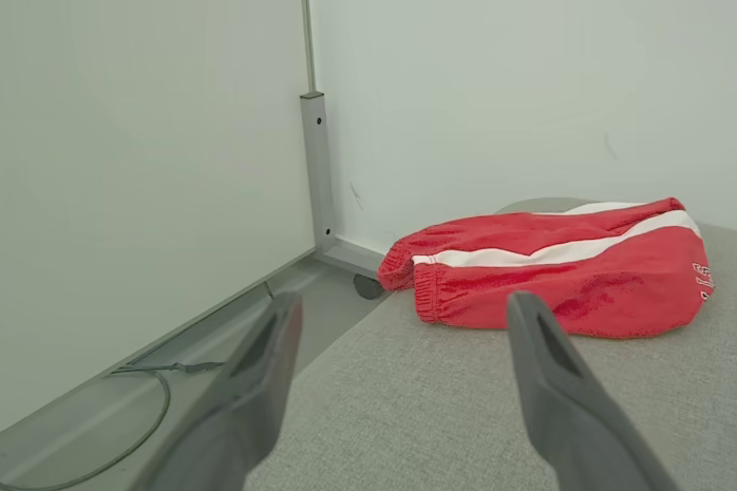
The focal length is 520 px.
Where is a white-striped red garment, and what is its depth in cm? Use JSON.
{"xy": [607, 260], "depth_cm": 37.9}
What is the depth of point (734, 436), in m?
0.273
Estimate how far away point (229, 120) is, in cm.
77.8
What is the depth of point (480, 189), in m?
0.823
